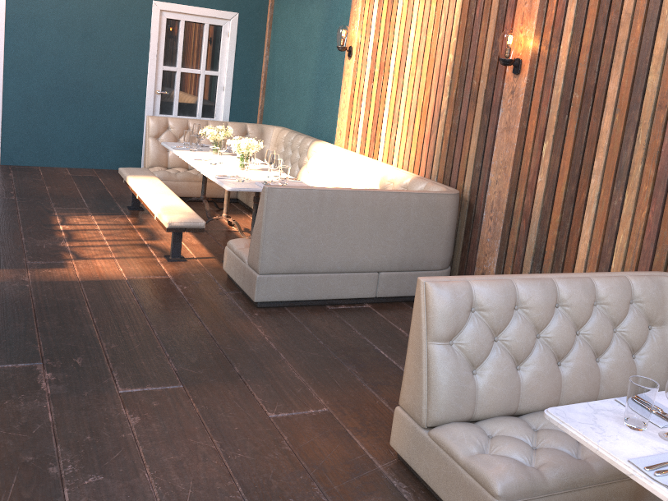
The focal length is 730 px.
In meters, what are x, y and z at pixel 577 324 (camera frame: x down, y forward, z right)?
(0.34, 3.41, 1.13)

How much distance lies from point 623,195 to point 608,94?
634 mm

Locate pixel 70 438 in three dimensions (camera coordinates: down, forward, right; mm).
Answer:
(807, 3207, -1133)

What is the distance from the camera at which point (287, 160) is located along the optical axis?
833 centimetres

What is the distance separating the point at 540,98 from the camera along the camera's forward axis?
493 centimetres

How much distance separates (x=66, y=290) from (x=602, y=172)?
3.58 m

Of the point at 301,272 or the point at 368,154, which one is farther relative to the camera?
the point at 368,154

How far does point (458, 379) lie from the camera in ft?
10.1

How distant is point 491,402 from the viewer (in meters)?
3.18

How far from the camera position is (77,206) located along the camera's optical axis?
730cm

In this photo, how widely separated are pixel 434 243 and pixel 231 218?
2.25 metres

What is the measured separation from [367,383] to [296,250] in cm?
127

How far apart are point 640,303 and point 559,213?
1.30 m

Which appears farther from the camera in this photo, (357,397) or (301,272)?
(301,272)

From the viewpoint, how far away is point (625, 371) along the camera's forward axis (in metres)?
3.51

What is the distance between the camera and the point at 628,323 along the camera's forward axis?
3540 mm

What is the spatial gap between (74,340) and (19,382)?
0.57m

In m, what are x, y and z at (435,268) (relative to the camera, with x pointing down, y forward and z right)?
(0.14, 5.59, 0.78)

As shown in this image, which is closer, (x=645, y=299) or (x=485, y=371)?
(x=485, y=371)

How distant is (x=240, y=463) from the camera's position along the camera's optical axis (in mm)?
3176

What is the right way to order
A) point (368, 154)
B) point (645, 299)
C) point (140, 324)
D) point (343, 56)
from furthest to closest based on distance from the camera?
point (343, 56), point (368, 154), point (140, 324), point (645, 299)

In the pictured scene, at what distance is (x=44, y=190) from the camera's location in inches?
309

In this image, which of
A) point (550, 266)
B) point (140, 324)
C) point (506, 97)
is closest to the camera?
point (140, 324)
